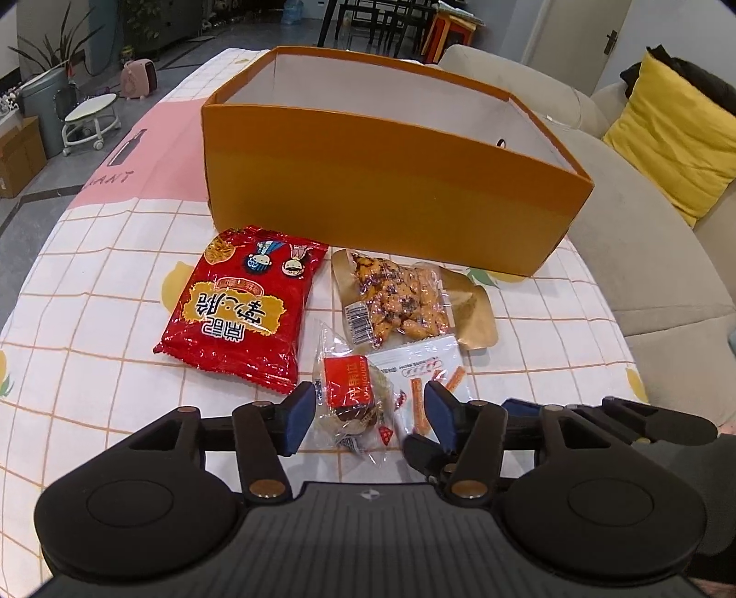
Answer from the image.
<question>Which object has the greater depth, the spot at pixel (x=461, y=99) or the spot at pixel (x=140, y=78)?</question>
<answer>The spot at pixel (x=140, y=78).</answer>
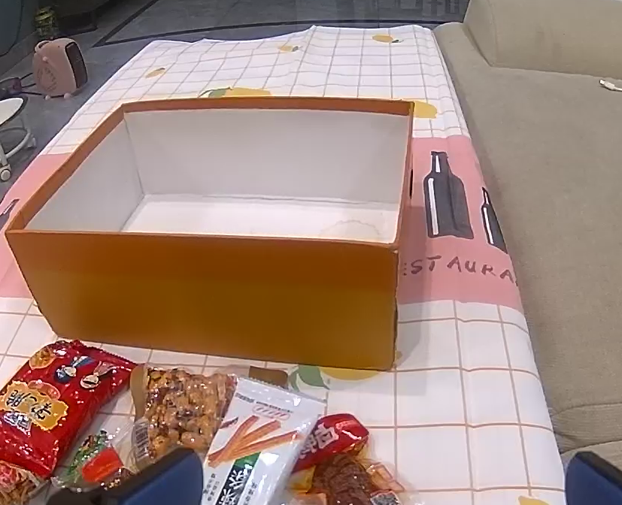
<question>Which object has the greater depth, the spot at pixel (x=111, y=405) or the spot at pixel (x=68, y=141)?</question>
<answer>The spot at pixel (x=68, y=141).</answer>
